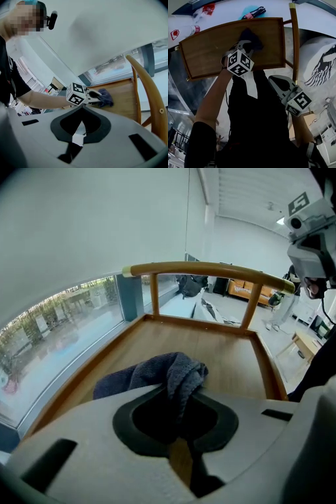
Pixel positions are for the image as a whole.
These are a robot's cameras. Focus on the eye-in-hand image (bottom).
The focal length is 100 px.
Depth of the spot at pixel 239,260 minus depth of the spot at pixel 126,379? (Unit: millimetres) Number only.
Answer:
2056
Could you estimate how far the black bag at 191,285 is from the camera? (Unit: millimetres) Number only.
Answer:
1176
Does the spot at pixel 218,375 appear closer to the camera than the spot at pixel 148,383 in this picture? Answer yes or no.
Answer:
No.
Compute the depth of the spot at pixel 140,297 in camera coordinates. (Unit: millimetres) Number only.
Answer:
557
Tell me the distance from the camera to the spot at pixel 196,345. (Unit: millimetres) Number only.
Answer:
180
Work out how far the spot at pixel 196,345 is from the black bag at 191,285. (Unit: millimetres) Number only.
Answer:
1225
please estimate depth for the spot at pixel 221,387
(Unit: millimetres) Number only.
Answer:
114
